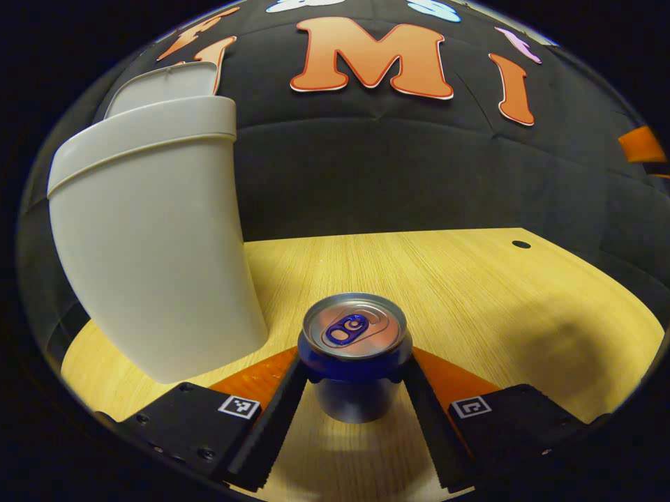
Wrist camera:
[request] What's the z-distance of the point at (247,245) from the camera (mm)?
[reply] Roughly 563 millimeters
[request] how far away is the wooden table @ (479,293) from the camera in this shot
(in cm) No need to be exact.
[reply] Roughly 30 centimeters
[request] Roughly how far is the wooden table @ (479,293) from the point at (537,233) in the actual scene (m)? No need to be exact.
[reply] Roughly 0.57 meters
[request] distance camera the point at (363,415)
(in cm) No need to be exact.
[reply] Roughly 11 centimeters
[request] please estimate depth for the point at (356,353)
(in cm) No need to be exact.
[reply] Roughly 9 centimeters
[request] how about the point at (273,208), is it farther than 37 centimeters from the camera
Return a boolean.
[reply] True
